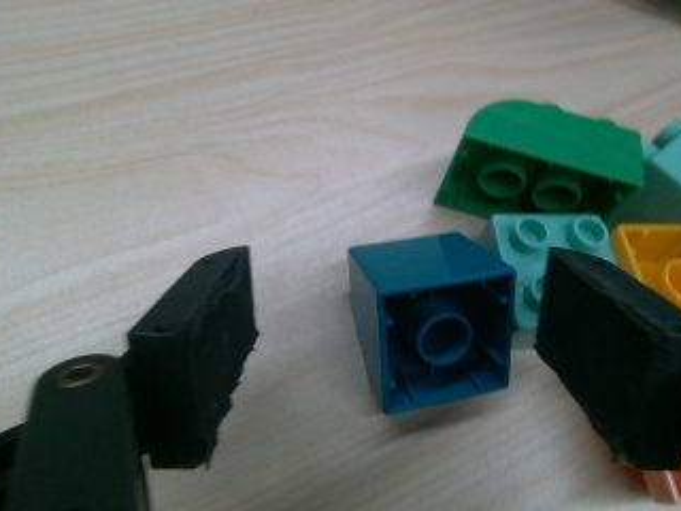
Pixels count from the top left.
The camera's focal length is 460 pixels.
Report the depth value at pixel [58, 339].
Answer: 0.12 m
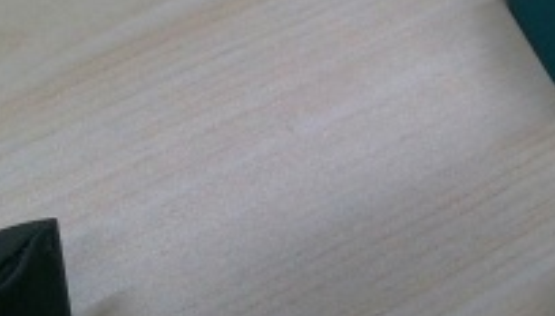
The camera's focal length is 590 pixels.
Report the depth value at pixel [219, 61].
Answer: 0.13 m
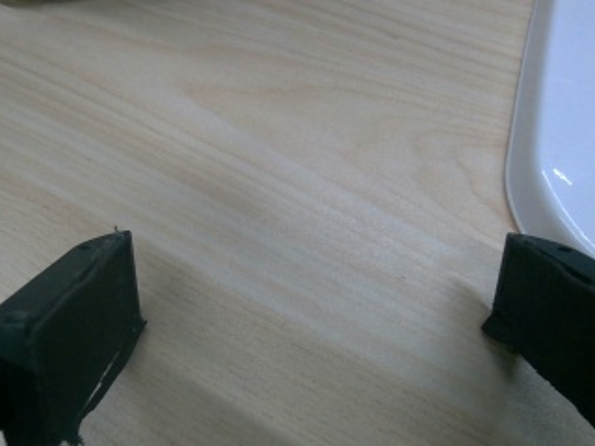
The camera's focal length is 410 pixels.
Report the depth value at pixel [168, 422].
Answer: 0.09 m
